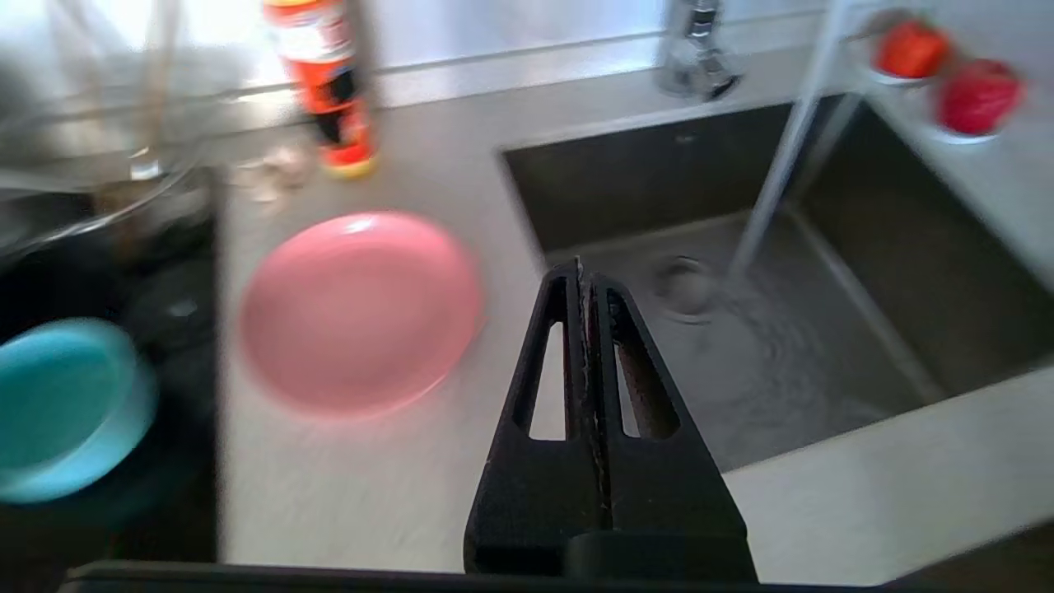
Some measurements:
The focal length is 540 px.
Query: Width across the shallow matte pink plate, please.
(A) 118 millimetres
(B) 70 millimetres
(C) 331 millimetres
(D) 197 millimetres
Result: (D)
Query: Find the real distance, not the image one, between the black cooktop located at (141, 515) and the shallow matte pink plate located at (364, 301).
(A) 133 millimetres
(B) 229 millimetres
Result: (B)
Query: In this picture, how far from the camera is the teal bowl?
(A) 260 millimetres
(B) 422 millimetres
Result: (B)
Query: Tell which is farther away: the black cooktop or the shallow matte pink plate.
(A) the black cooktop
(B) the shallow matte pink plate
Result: (B)
